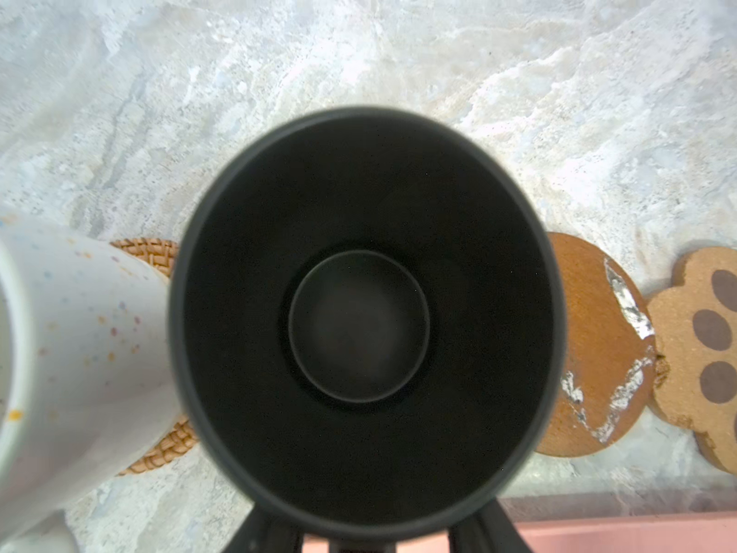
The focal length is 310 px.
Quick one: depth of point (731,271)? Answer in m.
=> 0.177
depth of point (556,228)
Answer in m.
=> 0.181
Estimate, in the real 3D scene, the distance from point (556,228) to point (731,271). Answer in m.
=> 0.104
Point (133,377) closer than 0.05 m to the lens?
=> no
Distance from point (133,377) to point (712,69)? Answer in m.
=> 0.355
